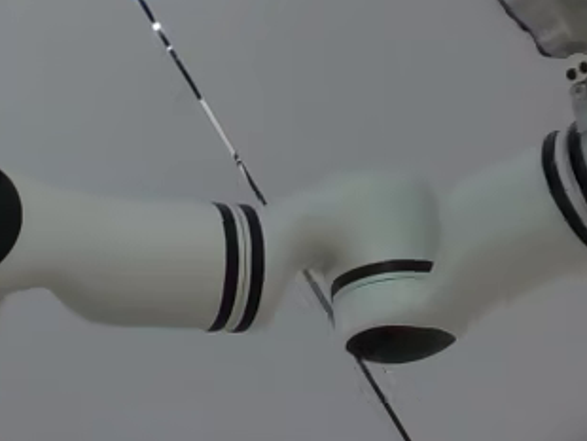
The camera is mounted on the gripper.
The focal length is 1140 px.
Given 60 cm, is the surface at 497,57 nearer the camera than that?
No.
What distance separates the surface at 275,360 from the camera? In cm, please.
Around 88.1 cm.
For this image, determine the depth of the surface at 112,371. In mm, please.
It's about 870 mm away.
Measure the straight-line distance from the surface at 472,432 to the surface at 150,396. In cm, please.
It's about 24.4 cm.
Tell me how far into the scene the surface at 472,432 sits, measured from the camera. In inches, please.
It's 35.2 in away.
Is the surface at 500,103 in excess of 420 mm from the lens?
Yes.
